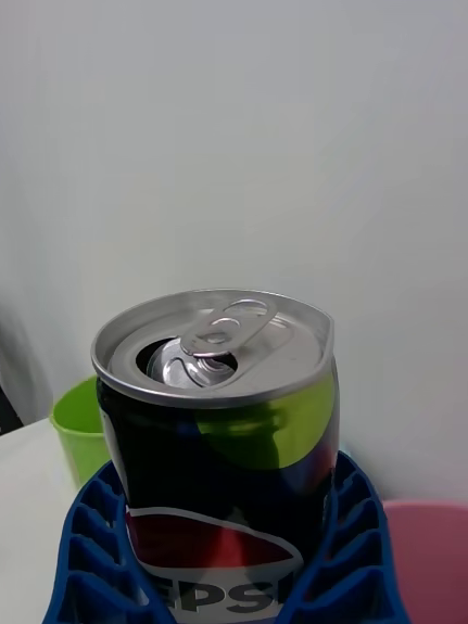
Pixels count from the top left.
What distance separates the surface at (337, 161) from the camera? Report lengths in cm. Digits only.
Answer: 28.4
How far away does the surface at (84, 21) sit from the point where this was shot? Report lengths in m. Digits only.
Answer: 0.521
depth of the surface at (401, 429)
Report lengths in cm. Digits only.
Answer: 30.2
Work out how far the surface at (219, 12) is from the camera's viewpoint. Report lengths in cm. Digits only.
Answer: 33.2
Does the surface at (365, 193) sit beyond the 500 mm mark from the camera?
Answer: no
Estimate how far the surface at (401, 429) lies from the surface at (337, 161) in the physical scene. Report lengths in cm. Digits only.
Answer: 19.0
